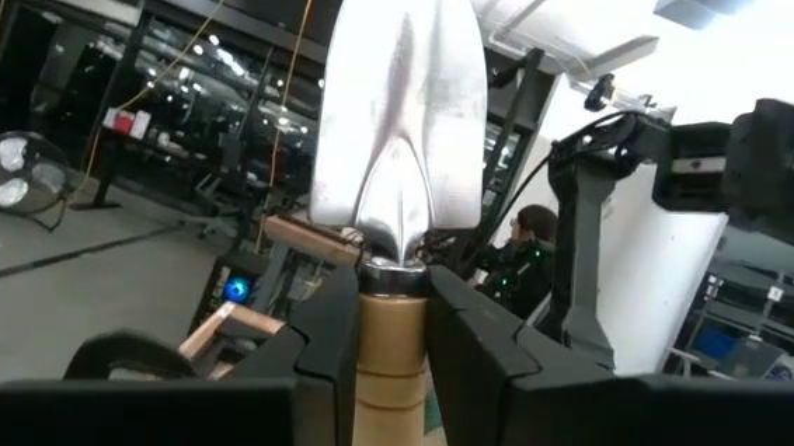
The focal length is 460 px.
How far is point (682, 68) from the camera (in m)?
3.57
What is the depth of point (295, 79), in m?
4.02
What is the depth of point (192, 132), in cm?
398.7
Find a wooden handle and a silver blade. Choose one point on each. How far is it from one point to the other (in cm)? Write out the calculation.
Wooden handle: pixel (390, 417), depth: about 9.5 cm
Silver blade: pixel (406, 96), depth: about 10.4 cm
Gap in the image plane: about 7.0 cm
Depth gap = 10.4 - 9.5 = 0.9 cm
Distance = sqrt(gap in the image plane^2 + depth gap^2) = sqrt(7.0^2 + 0.9^2) = 7.1 cm
